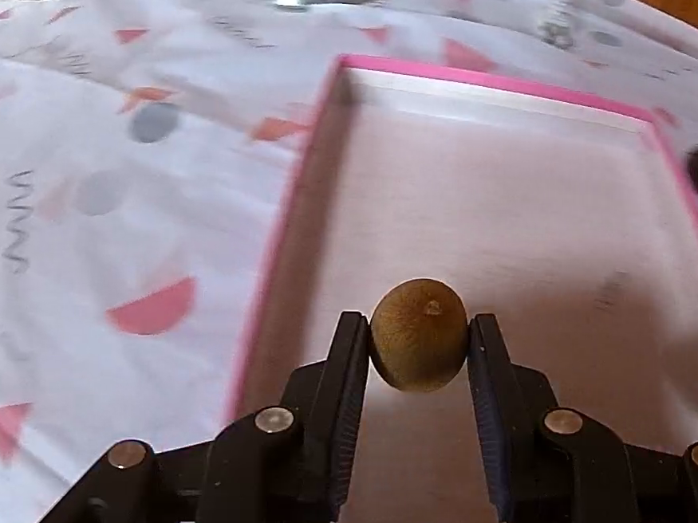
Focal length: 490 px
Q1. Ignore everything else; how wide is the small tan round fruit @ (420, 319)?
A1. 23 mm

